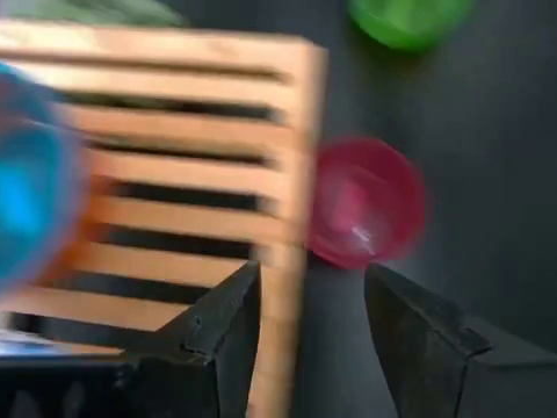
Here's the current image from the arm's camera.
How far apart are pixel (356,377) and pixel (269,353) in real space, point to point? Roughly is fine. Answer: approximately 8 in
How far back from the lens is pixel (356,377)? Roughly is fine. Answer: approximately 14 in
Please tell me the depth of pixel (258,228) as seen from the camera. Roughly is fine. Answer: approximately 8 in
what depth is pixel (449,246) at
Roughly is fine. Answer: approximately 15 in
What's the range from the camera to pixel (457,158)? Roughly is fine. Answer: approximately 15 in
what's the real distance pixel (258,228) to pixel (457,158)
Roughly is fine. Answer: approximately 11 in
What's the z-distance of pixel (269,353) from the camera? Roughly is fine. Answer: approximately 8 in
